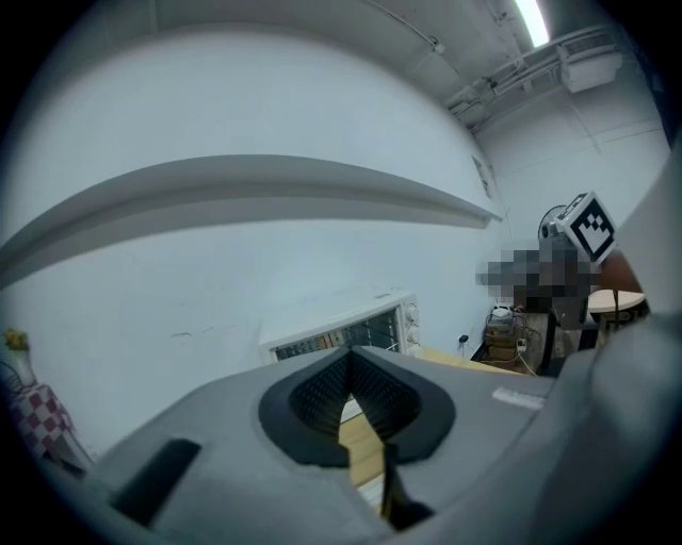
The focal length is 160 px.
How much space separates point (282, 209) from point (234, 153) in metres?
0.253

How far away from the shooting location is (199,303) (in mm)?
414

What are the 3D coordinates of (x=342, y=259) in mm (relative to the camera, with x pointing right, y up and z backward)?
(-11, 46, -663)

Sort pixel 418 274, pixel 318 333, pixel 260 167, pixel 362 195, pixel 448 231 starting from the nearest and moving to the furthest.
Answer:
pixel 318 333, pixel 260 167, pixel 362 195, pixel 418 274, pixel 448 231

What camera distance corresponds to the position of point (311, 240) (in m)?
0.608

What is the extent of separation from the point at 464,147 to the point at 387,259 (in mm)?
1781

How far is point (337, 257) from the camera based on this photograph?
65.3 centimetres

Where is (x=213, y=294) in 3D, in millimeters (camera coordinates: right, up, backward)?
(-432, -79, -439)

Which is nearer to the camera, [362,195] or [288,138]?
[288,138]

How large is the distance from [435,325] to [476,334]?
0.859 meters

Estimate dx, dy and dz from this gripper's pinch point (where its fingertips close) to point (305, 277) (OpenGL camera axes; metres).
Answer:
(-0.157, 0.027, -0.477)

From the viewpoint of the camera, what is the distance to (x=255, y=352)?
0.479 meters

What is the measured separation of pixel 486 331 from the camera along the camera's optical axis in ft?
4.345

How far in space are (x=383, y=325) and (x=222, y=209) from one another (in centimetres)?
67.5

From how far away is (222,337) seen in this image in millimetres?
436

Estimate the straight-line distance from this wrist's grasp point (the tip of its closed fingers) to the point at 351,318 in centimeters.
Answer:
25.0

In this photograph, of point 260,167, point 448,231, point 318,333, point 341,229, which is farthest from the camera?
point 448,231

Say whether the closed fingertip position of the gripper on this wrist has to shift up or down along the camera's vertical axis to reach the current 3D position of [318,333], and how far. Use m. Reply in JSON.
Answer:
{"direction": "down", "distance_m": 0.078}

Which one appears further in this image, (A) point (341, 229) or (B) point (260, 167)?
(A) point (341, 229)

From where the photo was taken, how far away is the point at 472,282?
1246 mm

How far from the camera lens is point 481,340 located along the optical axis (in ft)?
4.407

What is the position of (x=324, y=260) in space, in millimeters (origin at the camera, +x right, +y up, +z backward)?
(-82, 40, -626)

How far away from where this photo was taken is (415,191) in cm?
80.4

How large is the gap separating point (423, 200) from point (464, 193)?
40.3 cm

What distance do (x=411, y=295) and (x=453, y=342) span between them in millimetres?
996

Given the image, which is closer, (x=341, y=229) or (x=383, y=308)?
(x=383, y=308)

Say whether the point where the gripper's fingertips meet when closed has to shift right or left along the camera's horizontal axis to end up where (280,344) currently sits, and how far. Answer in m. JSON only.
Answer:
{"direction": "left", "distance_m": 0.133}
